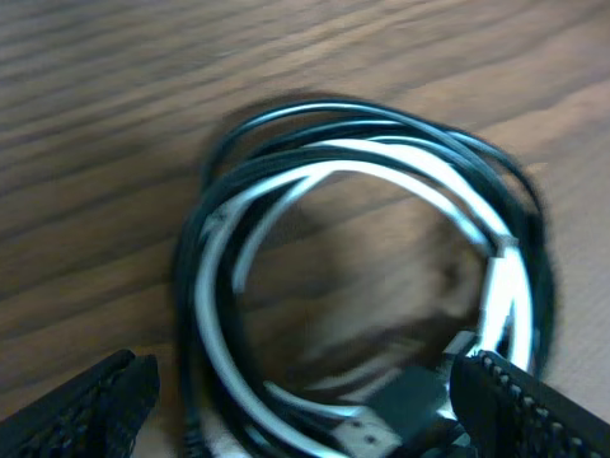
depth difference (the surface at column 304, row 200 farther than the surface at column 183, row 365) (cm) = 2.2
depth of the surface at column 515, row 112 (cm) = 17.0
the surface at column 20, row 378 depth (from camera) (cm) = 11.1
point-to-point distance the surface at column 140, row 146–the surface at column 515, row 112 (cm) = 14.6
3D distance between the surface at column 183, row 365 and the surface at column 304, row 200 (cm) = 6.4
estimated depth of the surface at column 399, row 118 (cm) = 14.1
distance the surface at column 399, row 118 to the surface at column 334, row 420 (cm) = 9.8
